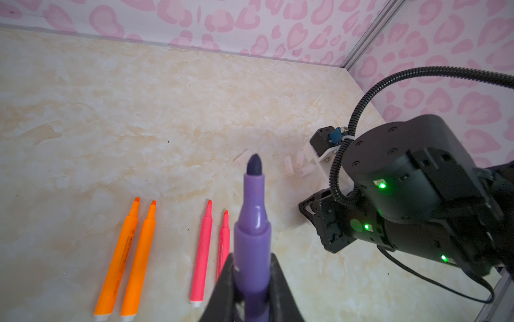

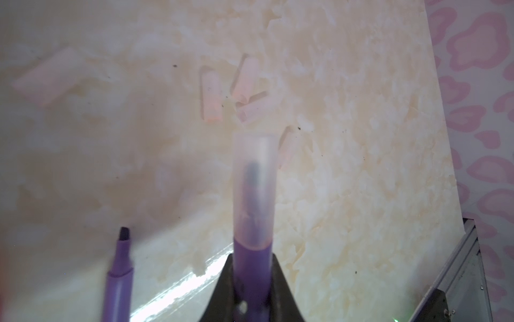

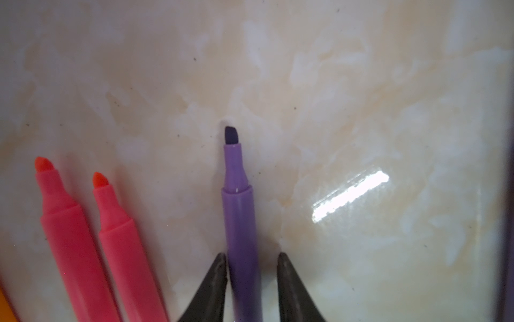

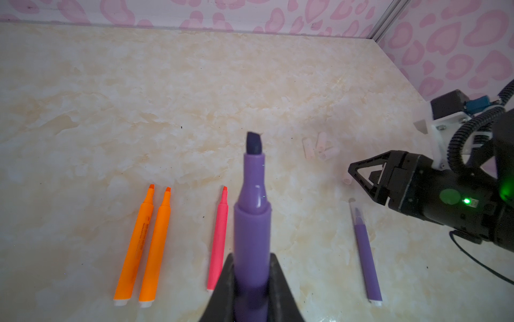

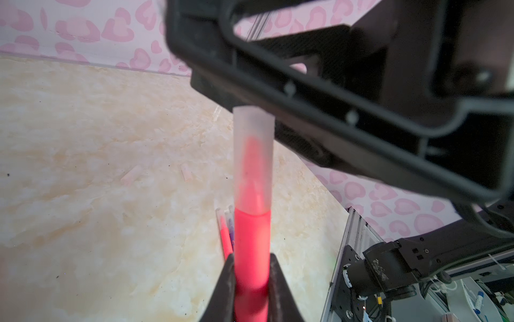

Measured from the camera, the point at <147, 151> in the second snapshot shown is 5.2 inches away.
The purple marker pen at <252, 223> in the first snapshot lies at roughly 2.4 inches from the camera.
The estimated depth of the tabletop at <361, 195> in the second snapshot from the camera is 9.5 inches.
